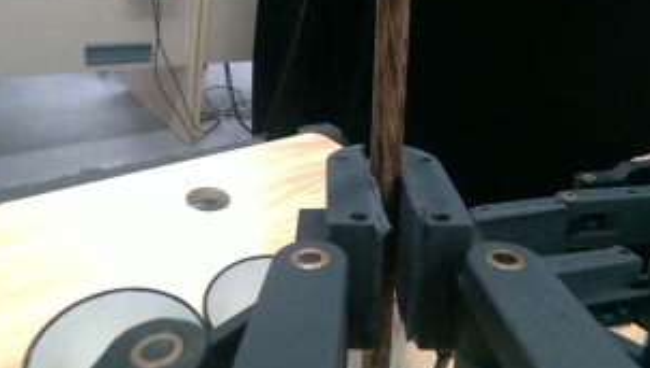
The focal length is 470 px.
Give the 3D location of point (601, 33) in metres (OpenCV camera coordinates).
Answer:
(0.617, -0.336, 1.011)

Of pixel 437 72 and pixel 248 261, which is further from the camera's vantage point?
pixel 437 72

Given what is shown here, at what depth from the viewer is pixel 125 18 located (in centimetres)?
145.0

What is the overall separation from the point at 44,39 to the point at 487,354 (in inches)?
62.25

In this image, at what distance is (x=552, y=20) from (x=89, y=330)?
1.161 meters

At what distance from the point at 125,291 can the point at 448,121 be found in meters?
1.240

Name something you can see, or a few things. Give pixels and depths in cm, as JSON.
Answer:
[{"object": "chopstick", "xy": [390, 63], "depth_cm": 8.9}]

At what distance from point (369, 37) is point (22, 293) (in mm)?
1384

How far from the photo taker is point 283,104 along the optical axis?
1624 mm

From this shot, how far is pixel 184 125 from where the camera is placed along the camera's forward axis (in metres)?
1.805

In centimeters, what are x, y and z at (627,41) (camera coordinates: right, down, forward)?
(65.4, -30.7, 97.9)

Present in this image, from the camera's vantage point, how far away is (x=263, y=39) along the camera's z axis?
1.513 metres

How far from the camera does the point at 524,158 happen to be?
1.218 meters

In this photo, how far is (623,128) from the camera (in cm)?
102.4

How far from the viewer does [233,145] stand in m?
1.869

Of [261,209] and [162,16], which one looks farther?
[162,16]

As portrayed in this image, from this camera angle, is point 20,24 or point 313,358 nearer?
point 313,358

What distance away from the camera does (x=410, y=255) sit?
0.282ft
